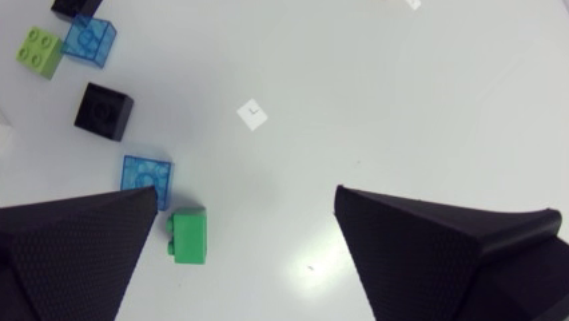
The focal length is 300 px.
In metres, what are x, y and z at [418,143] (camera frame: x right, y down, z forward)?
(0.117, -0.011, 0.246)

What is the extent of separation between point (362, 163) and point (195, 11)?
0.175 metres

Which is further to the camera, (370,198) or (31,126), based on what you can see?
(31,126)

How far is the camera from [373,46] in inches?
9.33

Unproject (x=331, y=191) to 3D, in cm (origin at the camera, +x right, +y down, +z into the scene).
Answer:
(3.6, 2.4, 22.8)

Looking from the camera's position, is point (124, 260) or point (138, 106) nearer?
point (124, 260)

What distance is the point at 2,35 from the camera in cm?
16.4

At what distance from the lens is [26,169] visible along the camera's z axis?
0.175m

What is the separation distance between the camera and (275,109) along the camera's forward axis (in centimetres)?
21.8

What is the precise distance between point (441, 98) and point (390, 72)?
0.197 ft

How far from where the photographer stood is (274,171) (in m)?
0.218

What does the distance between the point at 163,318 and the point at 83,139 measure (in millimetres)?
150

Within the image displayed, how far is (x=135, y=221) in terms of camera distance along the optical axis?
3.50 inches

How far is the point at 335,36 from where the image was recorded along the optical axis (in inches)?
9.03

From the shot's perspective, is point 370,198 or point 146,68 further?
point 146,68

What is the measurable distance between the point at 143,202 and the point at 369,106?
190mm

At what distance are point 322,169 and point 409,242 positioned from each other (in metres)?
0.158

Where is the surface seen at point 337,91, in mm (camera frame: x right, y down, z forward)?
(41, -52, 229)

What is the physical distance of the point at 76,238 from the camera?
0.179 ft

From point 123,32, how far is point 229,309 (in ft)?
0.744

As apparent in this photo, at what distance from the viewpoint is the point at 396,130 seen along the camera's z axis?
0.788 feet
